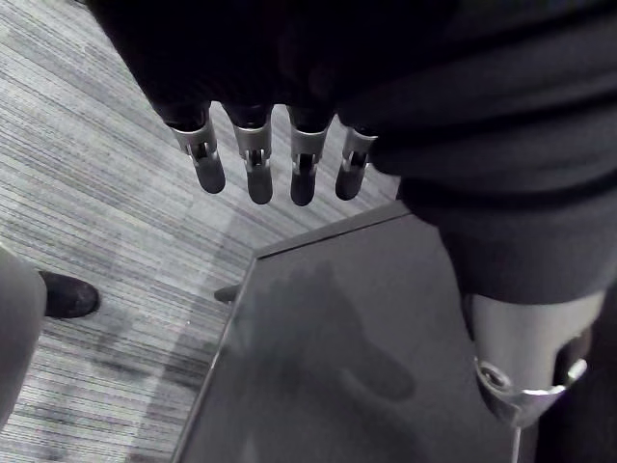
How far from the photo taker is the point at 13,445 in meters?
0.433

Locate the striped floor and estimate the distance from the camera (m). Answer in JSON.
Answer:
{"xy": [88, 193], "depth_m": 0.524}

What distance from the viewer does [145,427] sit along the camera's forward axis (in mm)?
530

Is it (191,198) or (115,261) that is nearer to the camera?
(115,261)

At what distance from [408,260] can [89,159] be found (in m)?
0.611

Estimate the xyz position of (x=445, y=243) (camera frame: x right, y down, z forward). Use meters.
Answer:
(0.028, 0.001, 0.063)

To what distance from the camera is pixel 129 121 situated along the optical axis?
1.877ft

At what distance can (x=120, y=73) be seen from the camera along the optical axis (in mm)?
573

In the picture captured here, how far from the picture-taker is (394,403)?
13.3 centimetres

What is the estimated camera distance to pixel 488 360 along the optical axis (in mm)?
75

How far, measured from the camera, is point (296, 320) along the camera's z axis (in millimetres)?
243

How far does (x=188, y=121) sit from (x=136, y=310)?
1.799 ft

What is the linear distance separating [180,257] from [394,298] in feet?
1.758

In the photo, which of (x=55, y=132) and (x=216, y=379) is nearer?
(x=216, y=379)

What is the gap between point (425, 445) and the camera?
4.49 inches

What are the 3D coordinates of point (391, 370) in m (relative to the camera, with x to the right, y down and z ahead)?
(0.037, 0.064, 0.143)

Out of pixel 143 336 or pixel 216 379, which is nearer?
pixel 216 379

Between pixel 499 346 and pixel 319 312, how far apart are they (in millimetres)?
159
